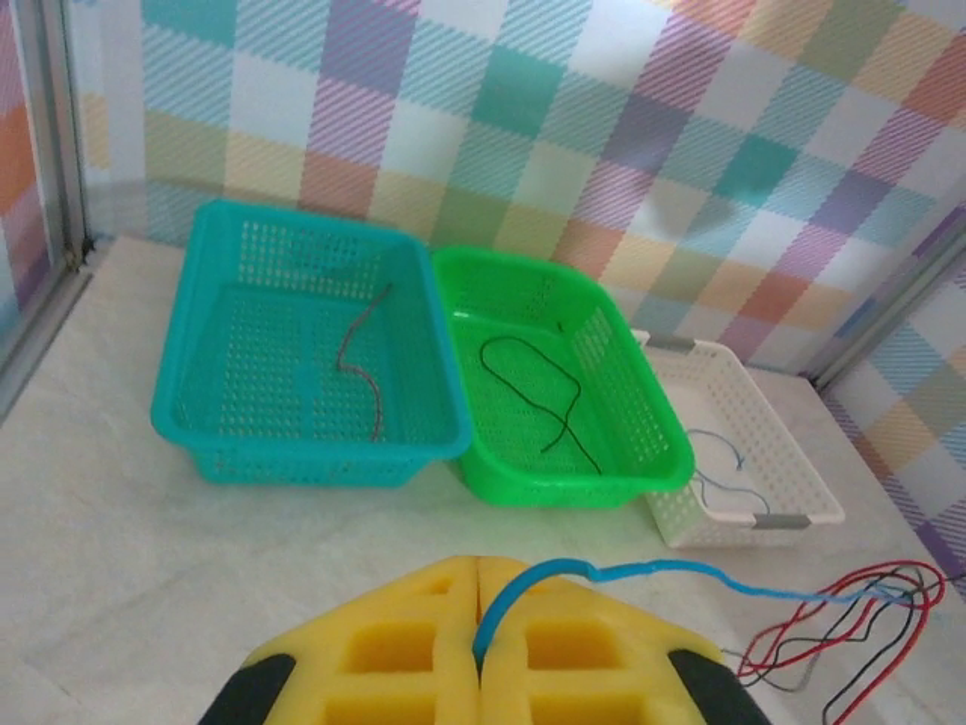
Question: i want the green basket @ x=538, y=331 where the teal basket @ x=257, y=393 is. how far left/right, up/down and forward/back in camera terms?
[A] right 31.8 centimeters, up 7.8 centimeters and back 24.7 centimeters
[B] left 31.8 centimeters, up 7.8 centimeters and back 24.7 centimeters
[C] right 31.8 centimeters, down 7.8 centimeters and back 24.7 centimeters
[D] left 31.8 centimeters, down 7.8 centimeters and back 24.7 centimeters
Answer: [D] left 31.8 centimeters, down 7.8 centimeters and back 24.7 centimeters

Question: Relative to the green basket @ x=538, y=331, which way is the white basket @ x=713, y=393 in the photo: right or left?
[A] right
[B] left
Answer: [A] right

Question: Hey, quick question: would the teal basket @ x=257, y=393 be too wide for the gripper if the fingers open to 10 centimeters?
[A] No
[B] Yes
Answer: [B] Yes

